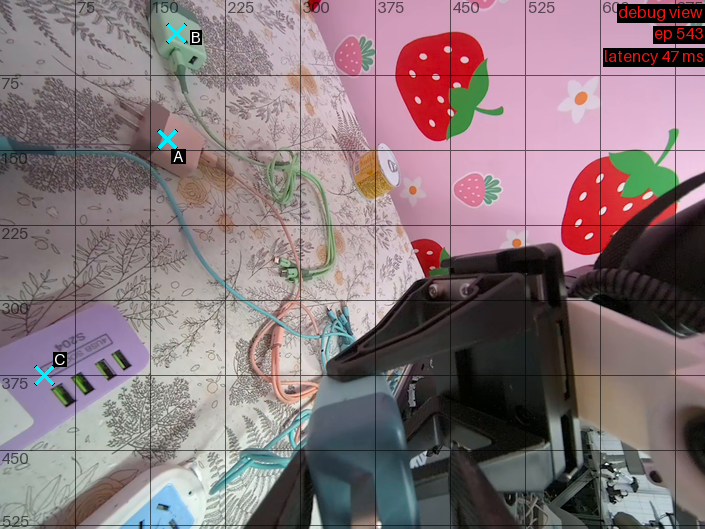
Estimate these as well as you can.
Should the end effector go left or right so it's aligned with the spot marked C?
left
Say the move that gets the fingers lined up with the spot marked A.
left: 18.5 cm, then up: 7.6 cm
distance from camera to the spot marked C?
roughly 17.4 cm
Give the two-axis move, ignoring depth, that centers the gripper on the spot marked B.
left: 19.9 cm, then up: 16.2 cm
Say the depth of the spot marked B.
roughly 30.2 cm
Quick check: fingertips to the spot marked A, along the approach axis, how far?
roughly 23.4 cm
